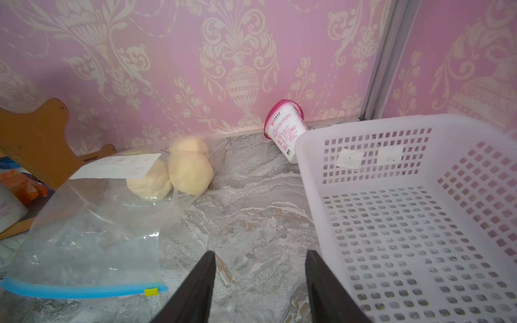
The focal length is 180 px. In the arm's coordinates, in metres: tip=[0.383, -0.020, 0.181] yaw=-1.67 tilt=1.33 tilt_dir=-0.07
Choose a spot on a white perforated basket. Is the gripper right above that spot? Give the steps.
White perforated basket: at (392, 210)
Where the gripper would land: below the image
Error right in the image ≈ 0.184 m
Error up in the image ≈ 0.127 m
Image right, in the arm's axes = (cos(yaw), sin(yaw)) = (cos(-1.67), sin(-1.67)) = (-0.099, -0.995)
Image up, in the arm's axes = (-sin(yaw), cos(yaw)) = (0.995, -0.099)
Move = error right × image right + error up × image up = 0.184 × (-0.099, -0.995) + 0.127 × (0.995, -0.099) = (0.108, -0.196) m
New position = tip + move = (0.383, -0.020) + (0.108, -0.196) = (0.491, -0.216) m
Distance to move = √(0.108² + (-0.196)²) = 0.224 m
Lined up (within 0.02 m)? 0.224 ≥ 0.02, so no
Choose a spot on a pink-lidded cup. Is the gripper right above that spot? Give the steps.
Pink-lidded cup: at (285, 128)
Where the gripper would land: below the image
Error right in the image ≈ 0.038 m
Error up in the image ≈ 0.273 m
Image right, in the arm's axes = (cos(yaw), sin(yaw)) = (cos(-1.67), sin(-1.67)) = (-0.099, -0.995)
Image up, in the arm's axes = (-sin(yaw), cos(yaw)) = (0.995, -0.099)
Move = error right × image right + error up × image up = 0.038 × (-0.099, -0.995) + 0.273 × (0.995, -0.099) = (0.268, -0.065) m
New position = tip + move = (0.383, -0.020) + (0.268, -0.065) = (0.651, -0.085) m
Distance to move = √(0.268² + (-0.065)²) = 0.276 m
Lined up (within 0.02 m)? 0.276 ≥ 0.02, so no
